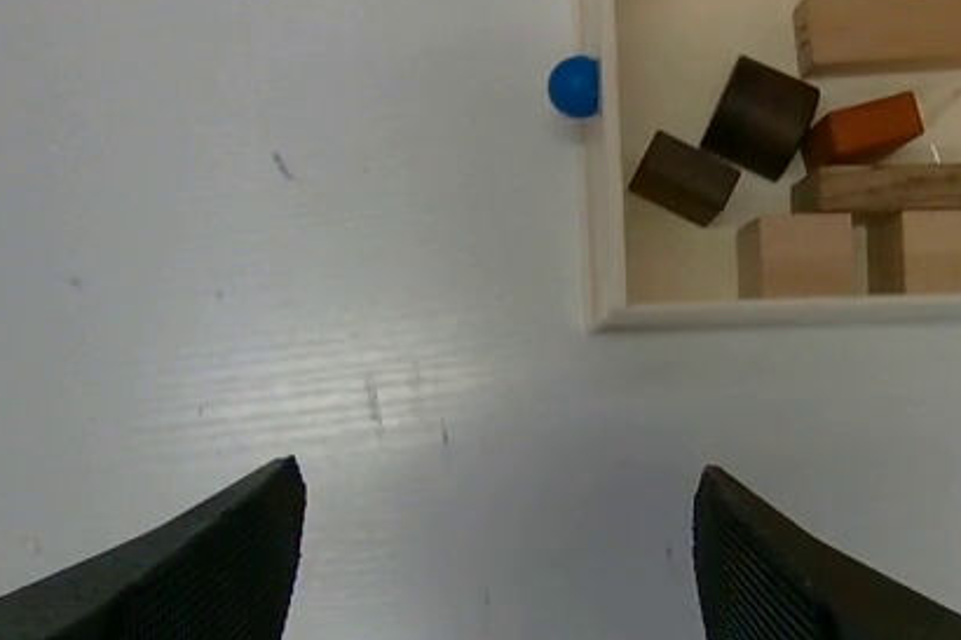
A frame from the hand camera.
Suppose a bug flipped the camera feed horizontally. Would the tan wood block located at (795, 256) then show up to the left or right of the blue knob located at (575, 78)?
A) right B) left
B
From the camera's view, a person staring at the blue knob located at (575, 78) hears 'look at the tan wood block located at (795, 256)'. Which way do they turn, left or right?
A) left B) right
B
